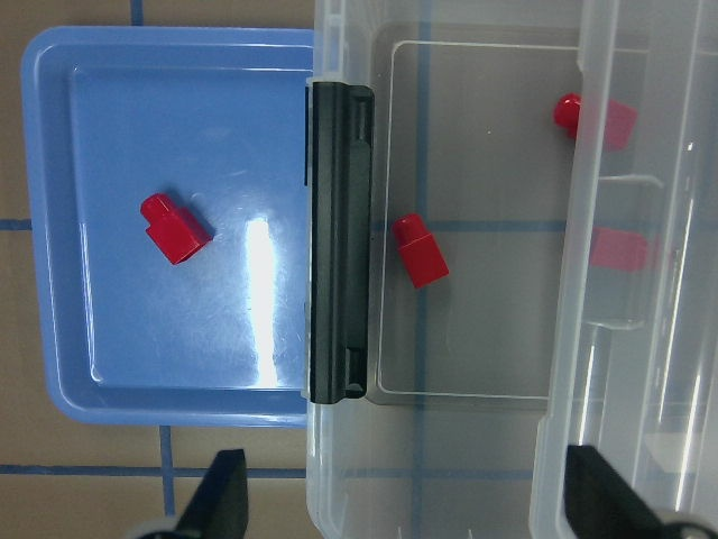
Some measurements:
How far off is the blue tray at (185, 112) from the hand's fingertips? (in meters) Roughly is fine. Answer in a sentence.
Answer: The gap from the gripper tips to the blue tray at (185, 112) is around 0.38 m.
